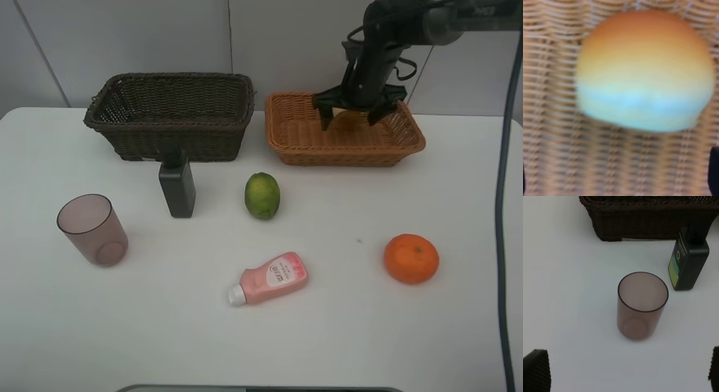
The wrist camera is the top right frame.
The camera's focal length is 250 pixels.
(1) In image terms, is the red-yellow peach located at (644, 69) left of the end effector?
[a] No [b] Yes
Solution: a
